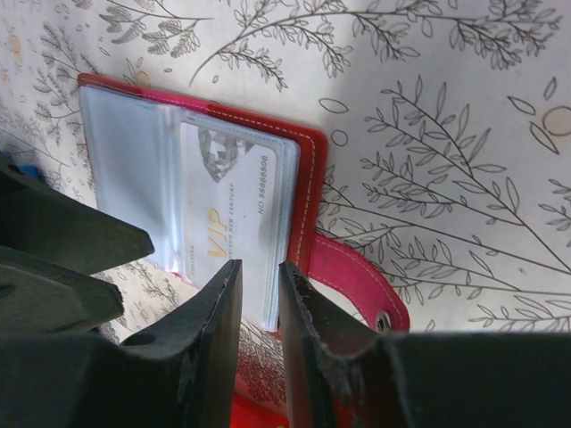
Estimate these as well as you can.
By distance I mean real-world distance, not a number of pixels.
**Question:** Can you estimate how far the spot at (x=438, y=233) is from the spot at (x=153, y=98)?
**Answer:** ~14.0 centimetres.

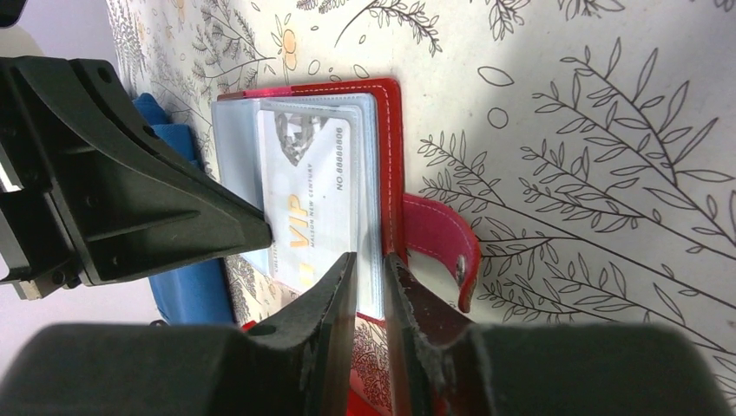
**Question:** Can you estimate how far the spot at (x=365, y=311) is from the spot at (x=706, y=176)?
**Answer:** ~12.8 centimetres.

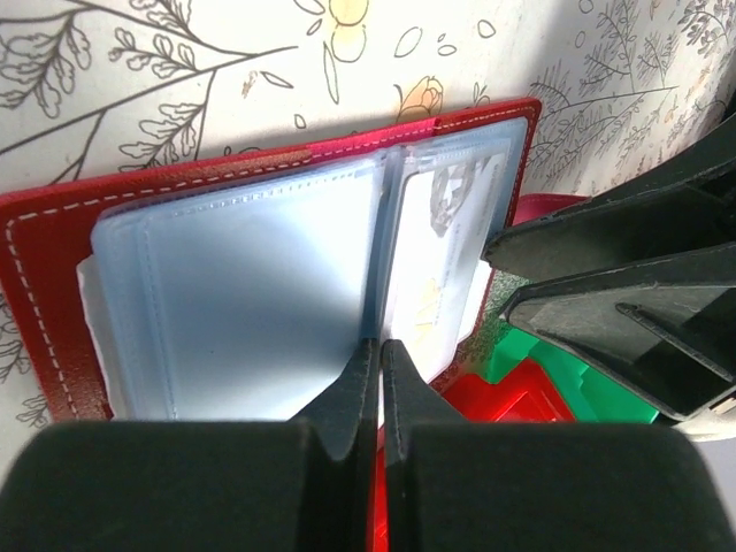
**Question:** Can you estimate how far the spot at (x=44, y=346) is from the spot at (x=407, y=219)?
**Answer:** ~8.6 centimetres.

